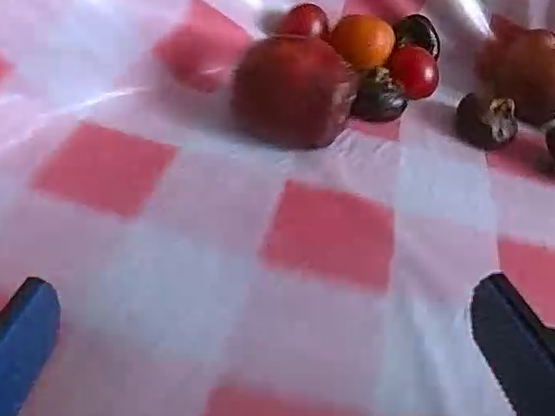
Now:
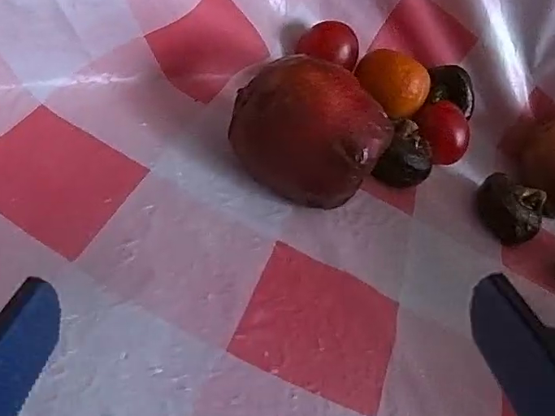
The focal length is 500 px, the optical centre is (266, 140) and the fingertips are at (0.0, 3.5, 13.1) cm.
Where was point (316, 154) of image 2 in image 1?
[302, 111]
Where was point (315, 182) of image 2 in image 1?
[307, 131]
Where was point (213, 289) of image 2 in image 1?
[241, 222]
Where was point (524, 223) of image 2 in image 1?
[499, 129]
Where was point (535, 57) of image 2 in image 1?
out of view
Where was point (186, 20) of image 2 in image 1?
[181, 31]
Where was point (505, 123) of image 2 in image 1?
[474, 50]
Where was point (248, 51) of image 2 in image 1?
[237, 43]
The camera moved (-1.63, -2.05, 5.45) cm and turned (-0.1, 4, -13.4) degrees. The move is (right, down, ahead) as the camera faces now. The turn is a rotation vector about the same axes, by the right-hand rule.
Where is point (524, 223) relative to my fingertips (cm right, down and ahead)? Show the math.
In image 1: (499, 129)
Lens distortion: too large to triangulate
Depth ~ 24.1 cm
Right of the camera ~ 13.9 cm
Down from the camera ~ 4.4 cm
Offset = (right, down, depth) - fingertips = (13.9, 4.4, 24.1) - (0.0, 3.5, 13.1) = (13.9, 0.9, 11.0) cm
Between the fingers? no
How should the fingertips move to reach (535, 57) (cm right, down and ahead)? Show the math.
In image 1: out of view, so can't triangulate
Depth ~ 29.3 cm
Right of the camera ~ 17.8 cm
Down from the camera ~ -5.5 cm
Offset = (right, down, depth) - fingertips = (17.8, -5.5, 29.3) - (0.0, 3.5, 13.1) = (17.8, -9.0, 16.2) cm
Between the fingers? no
